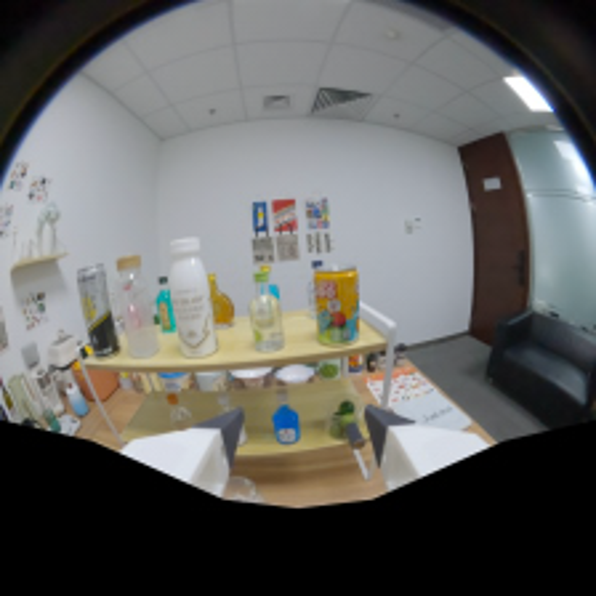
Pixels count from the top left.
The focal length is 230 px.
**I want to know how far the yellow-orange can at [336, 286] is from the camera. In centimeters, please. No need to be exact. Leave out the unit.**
26

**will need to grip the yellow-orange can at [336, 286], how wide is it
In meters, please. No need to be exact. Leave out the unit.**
0.05

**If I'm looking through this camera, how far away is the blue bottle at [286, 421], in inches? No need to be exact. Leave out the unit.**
12

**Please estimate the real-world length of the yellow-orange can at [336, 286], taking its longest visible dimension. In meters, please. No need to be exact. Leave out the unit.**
0.09

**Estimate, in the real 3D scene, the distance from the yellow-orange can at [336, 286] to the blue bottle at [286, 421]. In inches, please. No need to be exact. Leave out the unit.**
8

